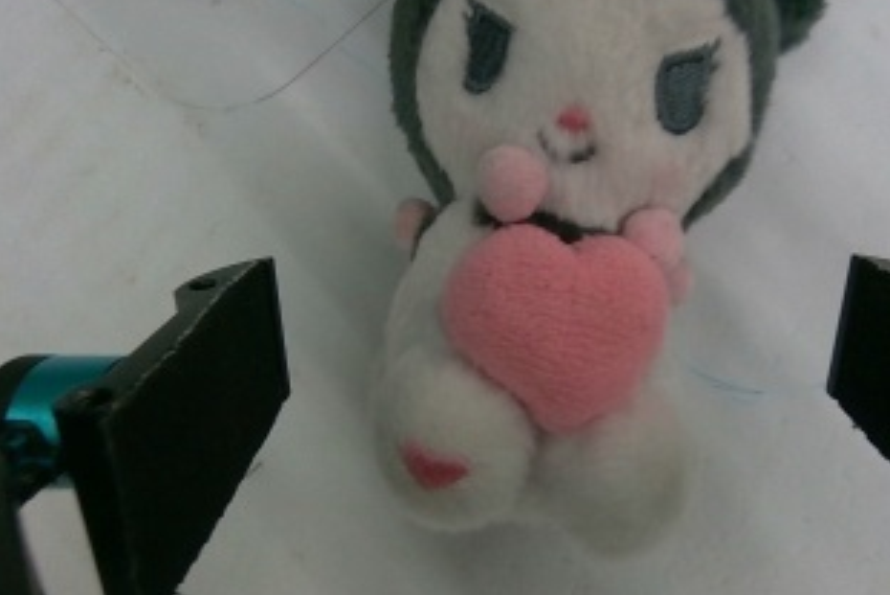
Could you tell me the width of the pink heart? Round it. 3 centimeters
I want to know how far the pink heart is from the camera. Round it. 8 centimeters
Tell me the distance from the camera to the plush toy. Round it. 8 centimeters
